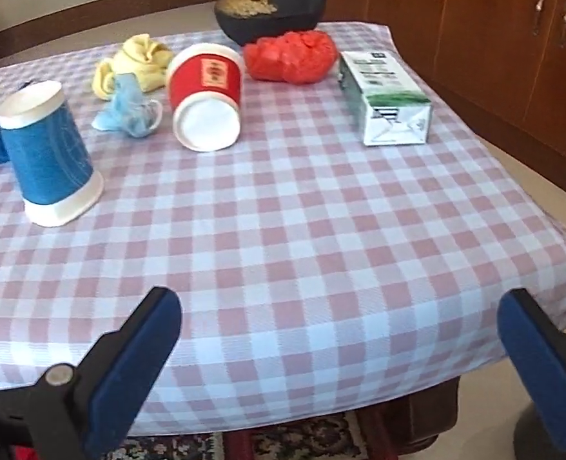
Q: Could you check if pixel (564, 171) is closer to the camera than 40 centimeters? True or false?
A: False.
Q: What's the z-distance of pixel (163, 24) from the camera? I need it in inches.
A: About 84.0 inches.
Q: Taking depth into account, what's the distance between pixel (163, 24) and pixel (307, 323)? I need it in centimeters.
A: About 245.7 centimeters.
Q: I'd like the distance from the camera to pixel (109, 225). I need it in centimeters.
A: About 25.0 centimeters.
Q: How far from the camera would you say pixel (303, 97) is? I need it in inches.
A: About 14.6 inches.
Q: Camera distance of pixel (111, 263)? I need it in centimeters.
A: About 22.6 centimeters.
